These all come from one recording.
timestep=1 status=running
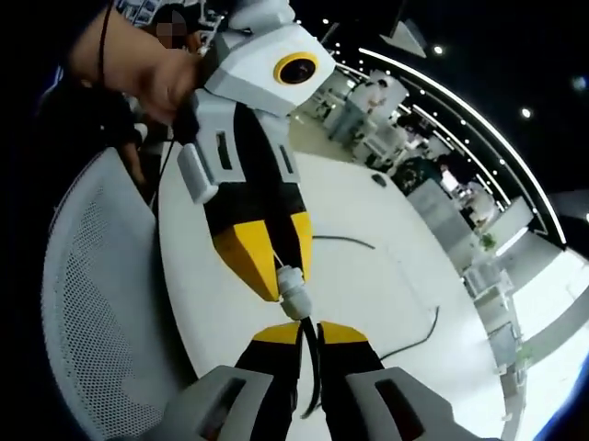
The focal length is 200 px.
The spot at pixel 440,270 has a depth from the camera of 72.0 cm.
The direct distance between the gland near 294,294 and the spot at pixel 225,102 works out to 12.1 cm.
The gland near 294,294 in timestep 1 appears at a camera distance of 10.8 cm.
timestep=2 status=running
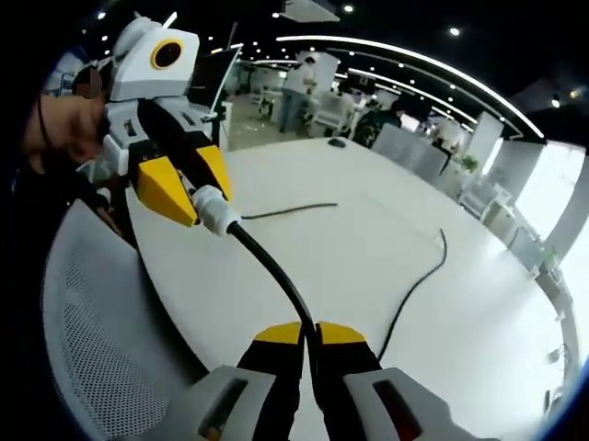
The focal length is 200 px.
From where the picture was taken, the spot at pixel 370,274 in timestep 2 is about 35.3 cm away.
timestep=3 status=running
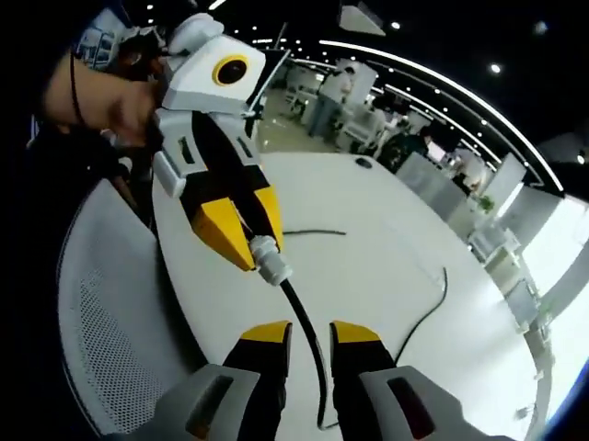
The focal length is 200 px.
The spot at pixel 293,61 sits 393.1 cm from the camera.
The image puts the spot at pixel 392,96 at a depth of 266.5 cm.
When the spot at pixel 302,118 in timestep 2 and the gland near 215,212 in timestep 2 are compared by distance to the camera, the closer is the gland near 215,212 in timestep 2.
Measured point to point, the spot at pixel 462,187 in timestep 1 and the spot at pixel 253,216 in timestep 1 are 396.6 cm apart.
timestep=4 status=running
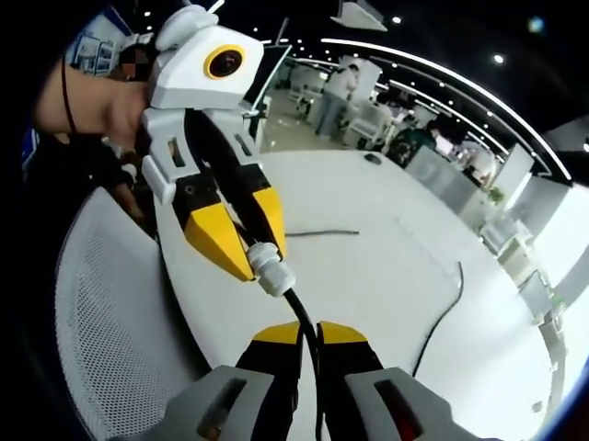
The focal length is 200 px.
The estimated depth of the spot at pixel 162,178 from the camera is 8.0 cm.
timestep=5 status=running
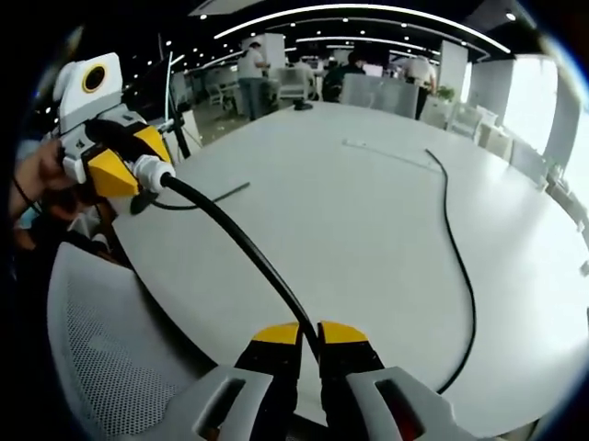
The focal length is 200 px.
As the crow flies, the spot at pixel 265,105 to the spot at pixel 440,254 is 384.8 cm.
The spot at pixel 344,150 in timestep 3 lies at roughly 329.1 cm from the camera.
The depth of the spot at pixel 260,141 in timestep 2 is 287.5 cm.
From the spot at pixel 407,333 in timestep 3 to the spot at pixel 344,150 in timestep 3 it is 342.7 cm.
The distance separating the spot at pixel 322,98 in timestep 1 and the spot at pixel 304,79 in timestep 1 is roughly 479.2 cm.
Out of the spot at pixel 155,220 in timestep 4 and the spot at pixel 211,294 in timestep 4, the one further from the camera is the spot at pixel 155,220 in timestep 4.
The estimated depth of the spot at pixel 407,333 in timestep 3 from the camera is 33.4 cm.
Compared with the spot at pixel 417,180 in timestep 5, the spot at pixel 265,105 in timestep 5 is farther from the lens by 273.0 cm.
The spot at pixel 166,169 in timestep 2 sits 9.0 cm from the camera.
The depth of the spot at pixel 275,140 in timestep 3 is 278.4 cm.
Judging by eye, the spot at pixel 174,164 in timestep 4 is 8.5 cm from the camera.
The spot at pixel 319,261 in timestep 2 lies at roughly 35.2 cm from the camera.
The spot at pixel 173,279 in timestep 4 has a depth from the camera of 25.6 cm.
